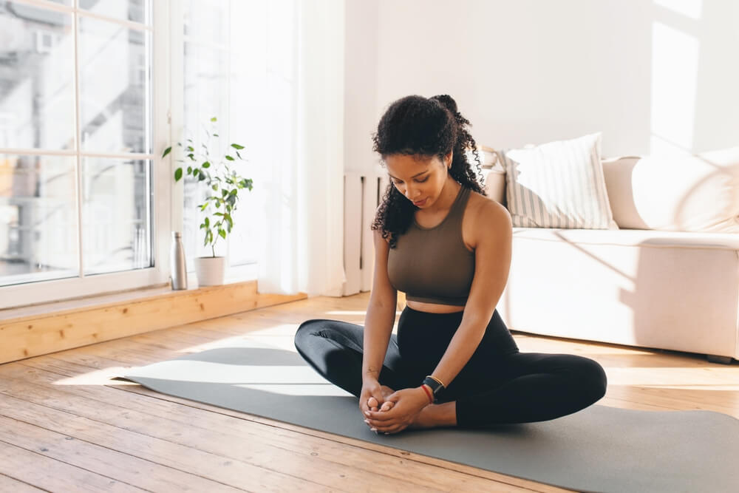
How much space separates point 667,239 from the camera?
2719mm

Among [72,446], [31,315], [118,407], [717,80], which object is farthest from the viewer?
[717,80]

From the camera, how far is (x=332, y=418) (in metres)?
1.84

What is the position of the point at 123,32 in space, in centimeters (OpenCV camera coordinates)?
(-108, -94, 298)

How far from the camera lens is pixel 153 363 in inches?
94.5

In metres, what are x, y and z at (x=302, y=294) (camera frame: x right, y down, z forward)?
(-0.37, 0.27, 3.80)

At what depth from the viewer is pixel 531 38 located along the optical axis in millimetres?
3904

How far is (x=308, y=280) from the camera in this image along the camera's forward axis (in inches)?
142

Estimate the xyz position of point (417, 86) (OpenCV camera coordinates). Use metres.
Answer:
(0.30, -1.02, 4.32)

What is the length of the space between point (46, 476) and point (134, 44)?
2.13 metres

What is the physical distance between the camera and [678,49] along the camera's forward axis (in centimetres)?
352

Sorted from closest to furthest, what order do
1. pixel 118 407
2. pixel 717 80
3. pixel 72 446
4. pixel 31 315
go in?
pixel 72 446
pixel 118 407
pixel 31 315
pixel 717 80

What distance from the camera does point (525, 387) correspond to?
65.2 inches

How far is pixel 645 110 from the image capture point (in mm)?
3629

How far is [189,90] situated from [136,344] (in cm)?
129

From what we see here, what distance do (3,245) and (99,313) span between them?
43 centimetres

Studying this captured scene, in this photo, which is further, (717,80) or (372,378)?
(717,80)

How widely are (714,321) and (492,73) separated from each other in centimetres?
203

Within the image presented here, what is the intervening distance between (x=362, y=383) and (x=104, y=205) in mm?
1659

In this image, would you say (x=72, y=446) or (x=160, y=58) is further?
(x=160, y=58)

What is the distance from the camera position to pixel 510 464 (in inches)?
60.9

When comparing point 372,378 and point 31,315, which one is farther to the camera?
point 31,315

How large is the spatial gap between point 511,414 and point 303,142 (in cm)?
221
